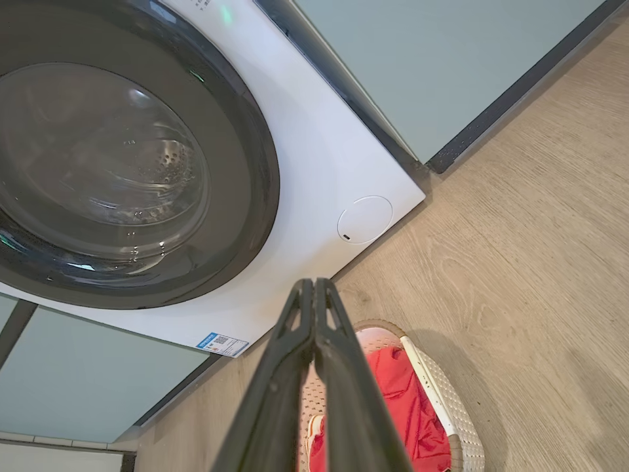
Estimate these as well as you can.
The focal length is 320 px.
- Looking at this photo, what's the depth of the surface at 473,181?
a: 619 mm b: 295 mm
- a
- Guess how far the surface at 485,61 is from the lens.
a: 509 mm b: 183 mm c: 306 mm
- a
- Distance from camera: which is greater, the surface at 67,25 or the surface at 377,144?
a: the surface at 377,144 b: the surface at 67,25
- a
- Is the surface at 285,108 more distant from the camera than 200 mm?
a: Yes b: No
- a
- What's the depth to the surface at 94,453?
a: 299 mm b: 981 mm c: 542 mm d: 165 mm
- b
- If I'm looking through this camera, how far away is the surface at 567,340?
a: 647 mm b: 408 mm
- b
